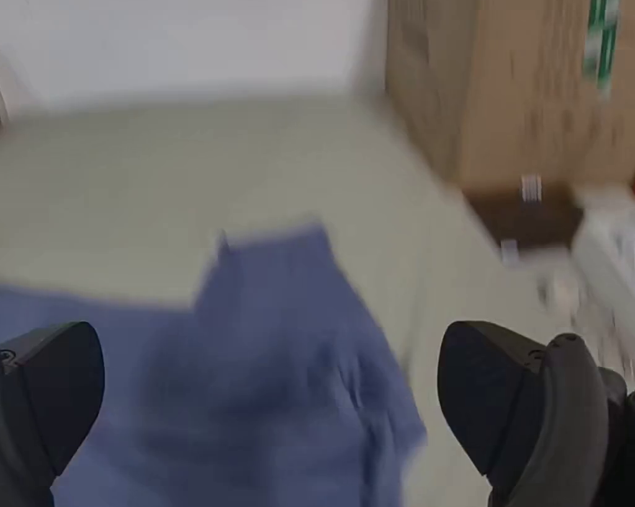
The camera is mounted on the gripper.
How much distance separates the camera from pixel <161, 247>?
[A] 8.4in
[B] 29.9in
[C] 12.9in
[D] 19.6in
D
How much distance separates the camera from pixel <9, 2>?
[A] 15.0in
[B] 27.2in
B
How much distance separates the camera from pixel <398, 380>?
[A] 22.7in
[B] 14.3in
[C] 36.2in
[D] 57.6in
B
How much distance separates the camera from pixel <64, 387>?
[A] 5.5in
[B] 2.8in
B
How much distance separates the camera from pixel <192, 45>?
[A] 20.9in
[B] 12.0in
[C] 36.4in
C
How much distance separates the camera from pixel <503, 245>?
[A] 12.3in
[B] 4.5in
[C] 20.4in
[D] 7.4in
C
